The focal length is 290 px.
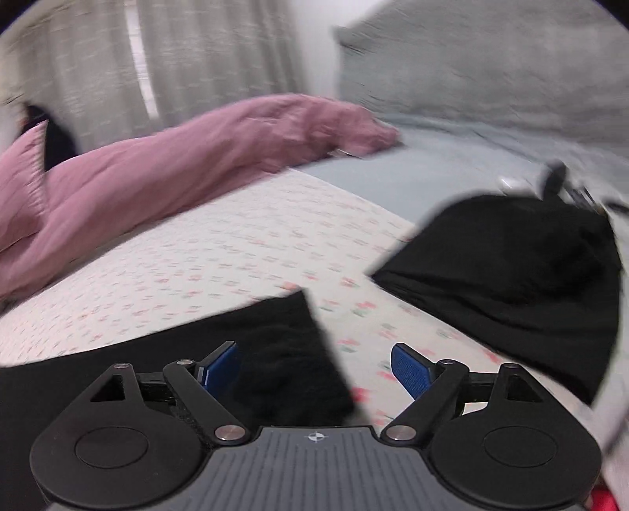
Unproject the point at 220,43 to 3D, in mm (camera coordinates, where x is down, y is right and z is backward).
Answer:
(-1840, -779, -1664)

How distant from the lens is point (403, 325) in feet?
0.717

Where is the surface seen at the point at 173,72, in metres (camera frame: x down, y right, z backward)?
(-1.594, -1.138, -1.655)

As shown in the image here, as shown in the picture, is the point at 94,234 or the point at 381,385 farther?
the point at 94,234

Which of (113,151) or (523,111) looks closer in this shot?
(523,111)

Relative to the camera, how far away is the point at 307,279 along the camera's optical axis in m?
0.299

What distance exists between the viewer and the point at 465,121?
2.424 feet

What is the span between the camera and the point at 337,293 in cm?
27.0

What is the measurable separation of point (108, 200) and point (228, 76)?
1.918 meters

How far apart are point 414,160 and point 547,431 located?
2.159 feet

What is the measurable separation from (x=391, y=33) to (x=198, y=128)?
0.906 m

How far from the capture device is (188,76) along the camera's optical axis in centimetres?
172.2

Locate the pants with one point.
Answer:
(283, 353)

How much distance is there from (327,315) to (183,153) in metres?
0.612

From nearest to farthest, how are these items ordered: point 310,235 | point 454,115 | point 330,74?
1. point 310,235
2. point 454,115
3. point 330,74

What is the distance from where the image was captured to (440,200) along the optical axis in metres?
0.404

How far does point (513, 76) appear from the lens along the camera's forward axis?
513 millimetres

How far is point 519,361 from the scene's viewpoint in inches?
6.22
